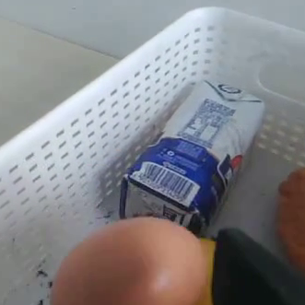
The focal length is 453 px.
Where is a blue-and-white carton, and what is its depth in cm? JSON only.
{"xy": [191, 162], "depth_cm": 23.1}
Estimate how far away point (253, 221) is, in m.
0.26
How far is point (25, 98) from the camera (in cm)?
36.2
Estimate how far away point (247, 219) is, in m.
0.26
